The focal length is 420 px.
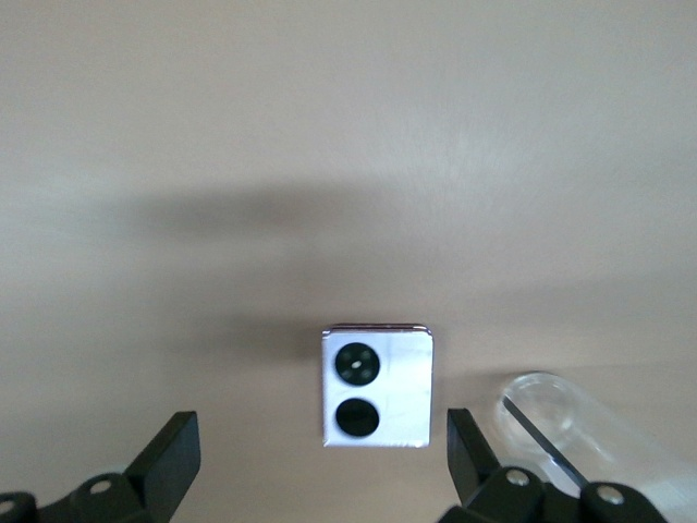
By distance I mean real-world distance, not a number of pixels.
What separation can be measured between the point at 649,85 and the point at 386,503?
0.351 meters

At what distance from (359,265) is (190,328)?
130mm

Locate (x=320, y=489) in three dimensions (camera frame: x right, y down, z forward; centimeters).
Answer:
(-2.3, 17.5, 32.3)

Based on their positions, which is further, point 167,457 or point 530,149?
point 530,149

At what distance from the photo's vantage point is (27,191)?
287mm

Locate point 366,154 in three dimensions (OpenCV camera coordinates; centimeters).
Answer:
(1.0, -7.3, 28.2)

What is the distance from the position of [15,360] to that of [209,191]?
194mm

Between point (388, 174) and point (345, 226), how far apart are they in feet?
0.147

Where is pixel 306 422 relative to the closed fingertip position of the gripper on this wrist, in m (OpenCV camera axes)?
(-0.022, 0.059, 0.150)

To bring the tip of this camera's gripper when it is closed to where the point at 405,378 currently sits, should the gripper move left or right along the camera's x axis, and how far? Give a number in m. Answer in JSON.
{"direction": "right", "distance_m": 0.049}

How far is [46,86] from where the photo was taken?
0.277 m

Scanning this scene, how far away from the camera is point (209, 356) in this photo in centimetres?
30.6

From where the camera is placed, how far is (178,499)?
0.130m

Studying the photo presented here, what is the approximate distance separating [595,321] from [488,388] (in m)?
0.089

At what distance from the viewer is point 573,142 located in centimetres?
27.9

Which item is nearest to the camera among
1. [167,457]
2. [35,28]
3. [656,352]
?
[167,457]

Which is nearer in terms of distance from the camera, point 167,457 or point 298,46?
point 167,457

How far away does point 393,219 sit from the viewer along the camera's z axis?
0.946 ft

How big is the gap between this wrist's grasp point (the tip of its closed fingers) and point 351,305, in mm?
139

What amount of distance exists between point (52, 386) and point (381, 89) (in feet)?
1.046

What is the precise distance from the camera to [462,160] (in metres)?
0.282

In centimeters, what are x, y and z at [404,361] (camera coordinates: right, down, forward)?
(3.7, 6.8, 29.3)

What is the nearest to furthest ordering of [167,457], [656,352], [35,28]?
[167,457]
[35,28]
[656,352]

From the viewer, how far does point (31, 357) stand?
0.307 meters

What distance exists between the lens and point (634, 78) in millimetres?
272

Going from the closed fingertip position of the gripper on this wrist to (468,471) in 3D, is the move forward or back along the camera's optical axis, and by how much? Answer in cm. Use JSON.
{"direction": "back", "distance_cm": 4.3}

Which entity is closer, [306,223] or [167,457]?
[167,457]
